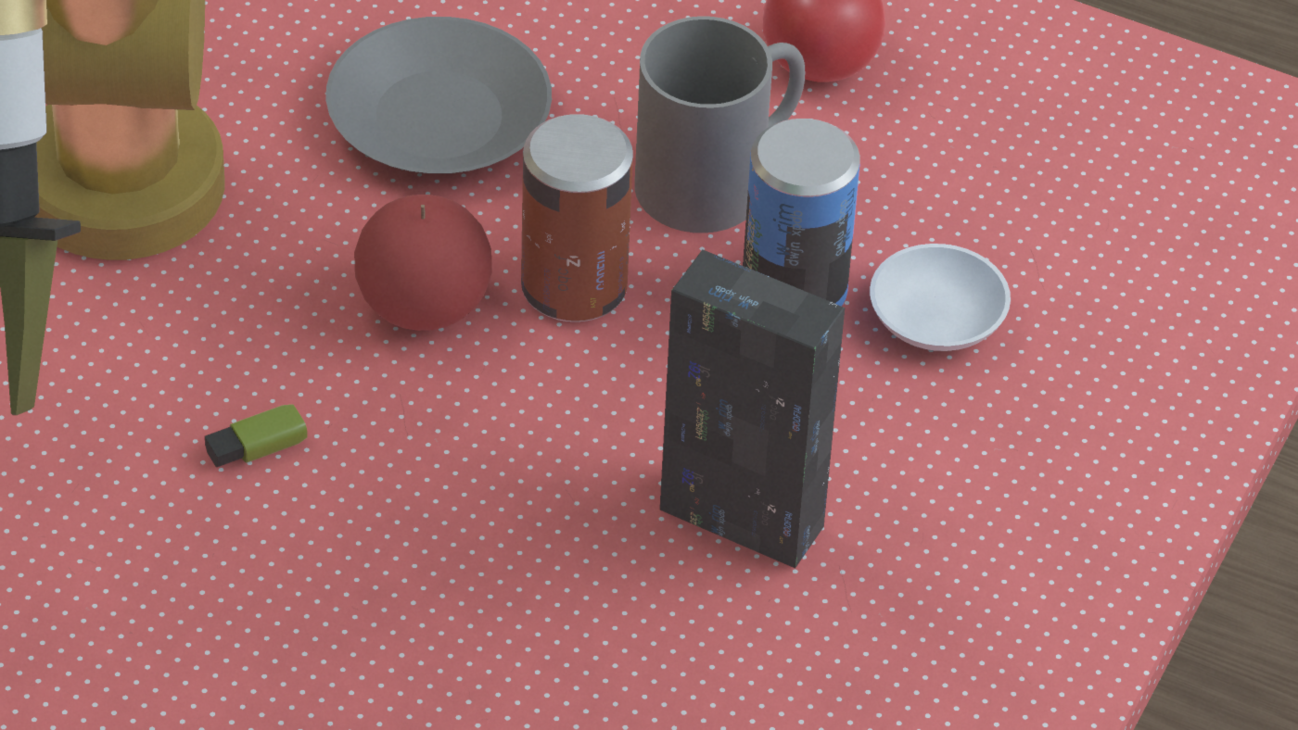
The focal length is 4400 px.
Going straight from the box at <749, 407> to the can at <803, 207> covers 0.2 m.
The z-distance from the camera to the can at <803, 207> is 2.6 m.
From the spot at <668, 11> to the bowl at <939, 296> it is 0.3 m.
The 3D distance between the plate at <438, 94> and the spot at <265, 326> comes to 0.2 m.
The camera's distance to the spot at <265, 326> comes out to 2.7 m.
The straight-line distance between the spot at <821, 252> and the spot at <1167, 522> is 0.3 m.
